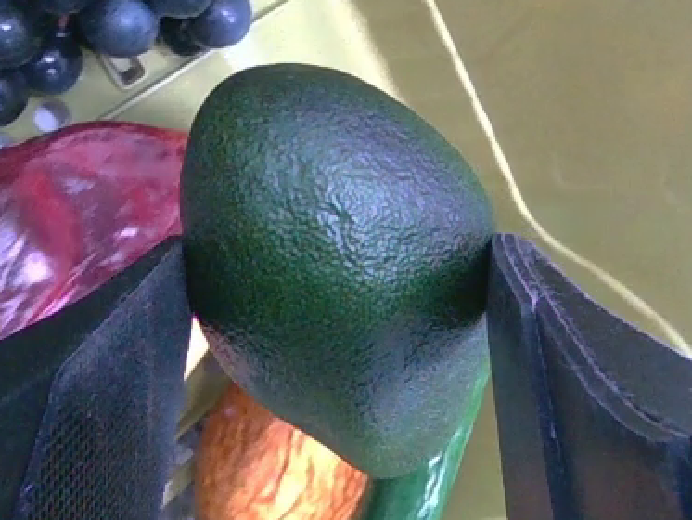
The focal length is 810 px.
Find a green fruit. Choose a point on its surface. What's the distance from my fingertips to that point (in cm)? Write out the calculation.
Where the fingertips would meet: pixel (340, 253), depth ≈ 14.9 cm
Green fruit: pixel (336, 212), depth ≈ 12.7 cm
Forward = object depth - fingertip depth = 12.7 - 14.9 = -2.2 cm
Right of the fingertips ≈ 0.0 cm
Down from the fingertips ≈ -0.9 cm
Total distance = √(forward² + right² + down²) = √((-2.2)² + 0.0² + (-0.9)²) = 2.4 cm
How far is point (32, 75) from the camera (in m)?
0.208
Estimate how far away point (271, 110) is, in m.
0.134
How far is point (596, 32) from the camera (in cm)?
21.5
